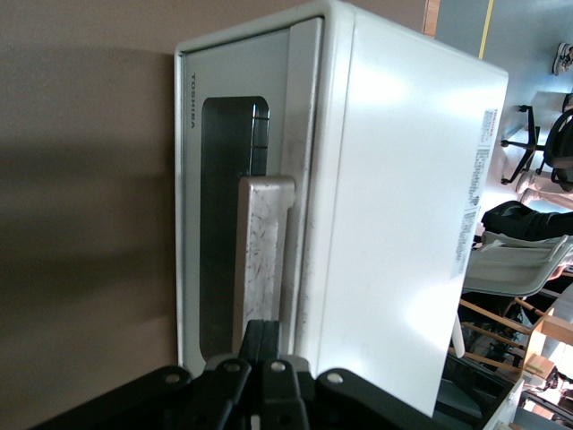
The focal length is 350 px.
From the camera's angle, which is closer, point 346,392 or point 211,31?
point 346,392

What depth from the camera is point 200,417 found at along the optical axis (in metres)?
0.077

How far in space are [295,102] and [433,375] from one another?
287 mm

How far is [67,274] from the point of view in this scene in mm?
289

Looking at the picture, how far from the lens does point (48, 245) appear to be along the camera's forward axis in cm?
27.5

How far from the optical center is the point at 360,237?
19.4cm

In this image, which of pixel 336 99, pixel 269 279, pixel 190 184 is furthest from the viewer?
pixel 190 184

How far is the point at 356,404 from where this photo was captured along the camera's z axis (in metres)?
0.090

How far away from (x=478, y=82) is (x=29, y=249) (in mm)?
356

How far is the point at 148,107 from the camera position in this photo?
0.300m

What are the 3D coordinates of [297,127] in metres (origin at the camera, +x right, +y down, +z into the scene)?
(0.003, -0.043, 0.168)

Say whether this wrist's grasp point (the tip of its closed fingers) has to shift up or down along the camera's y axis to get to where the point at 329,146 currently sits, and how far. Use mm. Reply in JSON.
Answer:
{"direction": "up", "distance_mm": 86}

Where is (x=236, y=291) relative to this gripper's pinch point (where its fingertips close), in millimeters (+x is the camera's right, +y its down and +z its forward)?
(-18, -14, 23)

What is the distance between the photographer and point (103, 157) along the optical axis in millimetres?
286

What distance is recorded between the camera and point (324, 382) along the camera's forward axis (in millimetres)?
101

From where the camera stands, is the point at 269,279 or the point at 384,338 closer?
the point at 269,279

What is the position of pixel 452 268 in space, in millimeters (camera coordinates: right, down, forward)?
(135, 44, 286)

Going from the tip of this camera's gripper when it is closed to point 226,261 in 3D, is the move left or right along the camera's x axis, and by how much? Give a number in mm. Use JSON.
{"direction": "left", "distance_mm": 40}

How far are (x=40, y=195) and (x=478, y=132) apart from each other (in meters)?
0.337

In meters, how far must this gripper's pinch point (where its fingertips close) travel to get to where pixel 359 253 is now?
0.072

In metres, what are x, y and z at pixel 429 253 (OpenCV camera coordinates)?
(0.101, 0.027, 0.251)

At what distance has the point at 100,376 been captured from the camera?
1.079 ft

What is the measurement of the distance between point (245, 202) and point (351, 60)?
0.081 metres

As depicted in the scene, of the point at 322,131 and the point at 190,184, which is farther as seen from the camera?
the point at 190,184

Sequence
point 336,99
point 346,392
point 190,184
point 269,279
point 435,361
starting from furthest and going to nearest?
point 435,361 > point 190,184 > point 269,279 > point 336,99 > point 346,392

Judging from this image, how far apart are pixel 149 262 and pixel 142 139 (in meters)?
0.117

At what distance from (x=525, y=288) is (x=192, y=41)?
1148 mm
